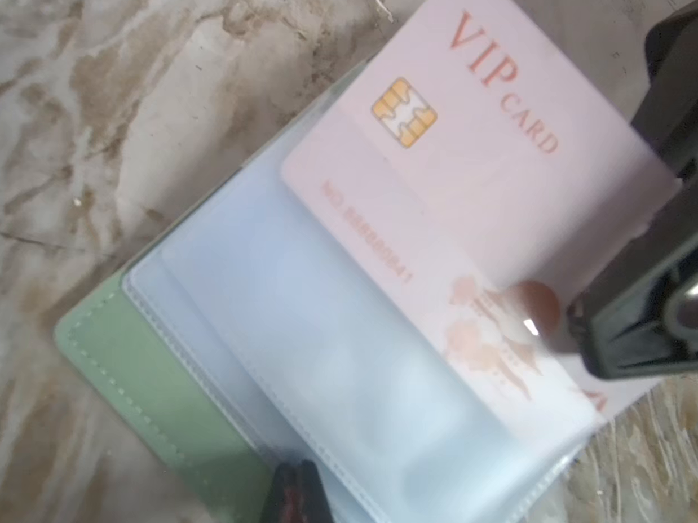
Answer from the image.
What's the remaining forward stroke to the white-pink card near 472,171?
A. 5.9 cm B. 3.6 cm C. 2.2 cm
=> C. 2.2 cm
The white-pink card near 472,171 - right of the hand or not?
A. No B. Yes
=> B. Yes
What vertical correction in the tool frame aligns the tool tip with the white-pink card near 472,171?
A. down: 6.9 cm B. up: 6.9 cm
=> B. up: 6.9 cm
